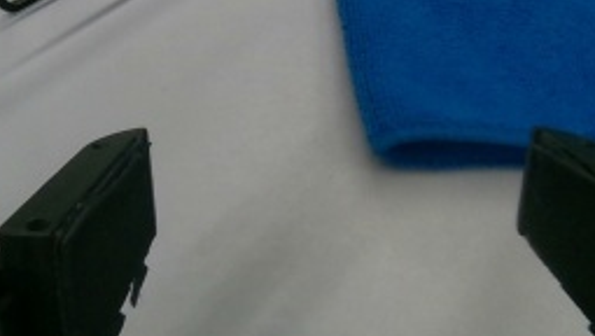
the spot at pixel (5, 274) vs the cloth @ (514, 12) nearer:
the spot at pixel (5, 274)
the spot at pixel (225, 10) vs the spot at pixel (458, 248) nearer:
the spot at pixel (458, 248)
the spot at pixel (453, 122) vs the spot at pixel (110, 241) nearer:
the spot at pixel (110, 241)
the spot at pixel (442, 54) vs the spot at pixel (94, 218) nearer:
the spot at pixel (94, 218)
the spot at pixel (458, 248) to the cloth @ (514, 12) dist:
10.9cm
